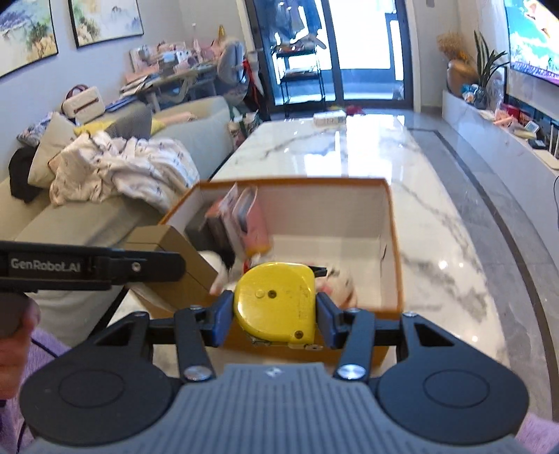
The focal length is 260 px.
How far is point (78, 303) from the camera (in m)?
0.61
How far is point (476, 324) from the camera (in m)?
0.24
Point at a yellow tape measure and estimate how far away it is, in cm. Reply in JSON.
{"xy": [276, 302], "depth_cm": 11.5}
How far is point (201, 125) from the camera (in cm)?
134.3
